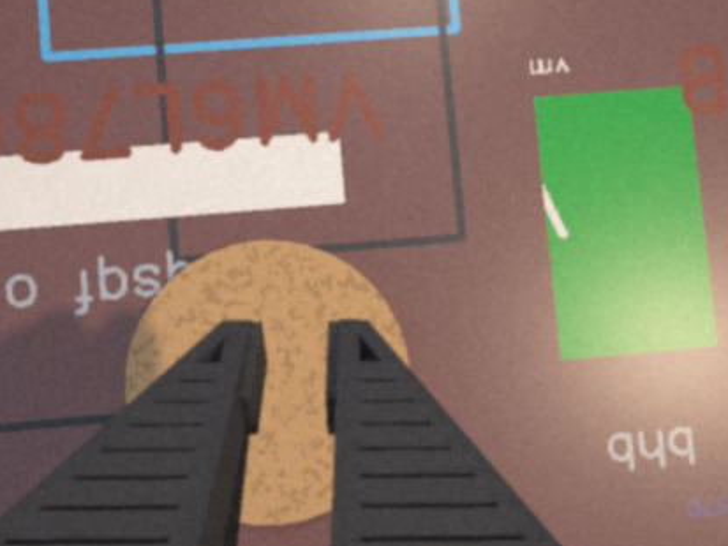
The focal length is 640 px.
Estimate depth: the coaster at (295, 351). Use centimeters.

19.6 cm

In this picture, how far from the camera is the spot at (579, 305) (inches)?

8.1 in

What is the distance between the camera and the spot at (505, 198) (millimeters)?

207 mm

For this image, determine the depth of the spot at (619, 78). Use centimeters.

21.1 cm

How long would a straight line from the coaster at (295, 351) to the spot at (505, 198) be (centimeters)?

8.3 cm

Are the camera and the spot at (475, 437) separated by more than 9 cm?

yes

